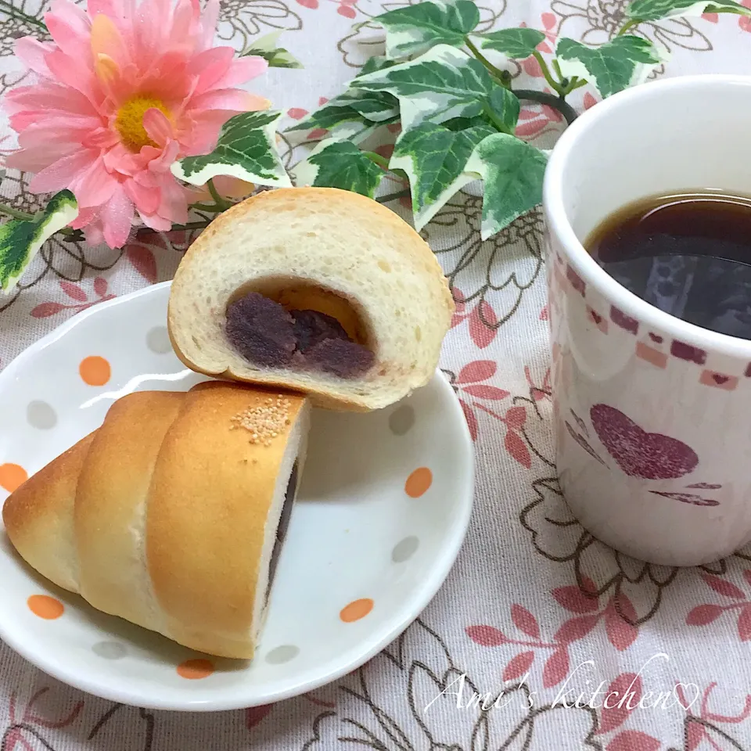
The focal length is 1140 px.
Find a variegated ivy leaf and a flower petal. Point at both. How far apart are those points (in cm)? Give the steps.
Variegated ivy leaf: at (434, 87), depth ≈ 40.7 cm
Flower petal: at (62, 172), depth ≈ 36.9 cm
Difference in the image plane ≈ 12.8 cm
Depth difference = 40.7 - 36.9 = 3.8 cm
Distance = sqrt(difference in the image plane^2 + depth difference^2) = sqrt(12.8^2 + 3.8^2) = 13.4 cm
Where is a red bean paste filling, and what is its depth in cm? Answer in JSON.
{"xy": [293, 339], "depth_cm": 33.2}
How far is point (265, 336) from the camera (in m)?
0.332
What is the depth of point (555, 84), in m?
0.437
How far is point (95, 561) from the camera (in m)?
0.305
